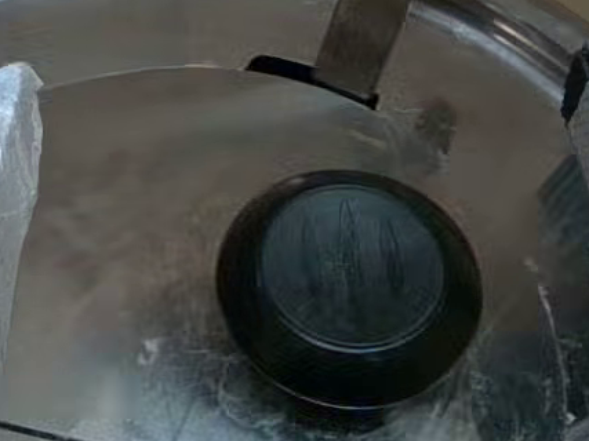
Question: how wide the black knob @ [349, 288] is? Reply in plain English.
Answer: 0.044 m wide.

Question: From where this photo was taken, how far away is the black knob @ [349, 288]? Reply in plain English.
Answer: 0.149 m, roughly.

